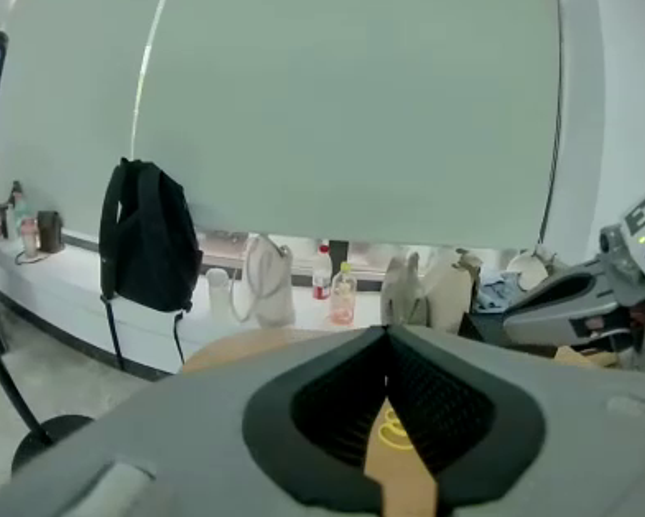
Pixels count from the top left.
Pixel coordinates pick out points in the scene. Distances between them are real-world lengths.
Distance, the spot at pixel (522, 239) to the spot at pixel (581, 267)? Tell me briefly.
Looks like 92.6 centimeters.
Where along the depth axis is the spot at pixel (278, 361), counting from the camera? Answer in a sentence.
It's roughly 8.7 centimeters from the lens.
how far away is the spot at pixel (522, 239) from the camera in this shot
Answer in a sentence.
The camera is 85.3 centimeters from the spot at pixel (522, 239).
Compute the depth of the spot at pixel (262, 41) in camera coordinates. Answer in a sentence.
The camera is 69.6 centimeters from the spot at pixel (262, 41).
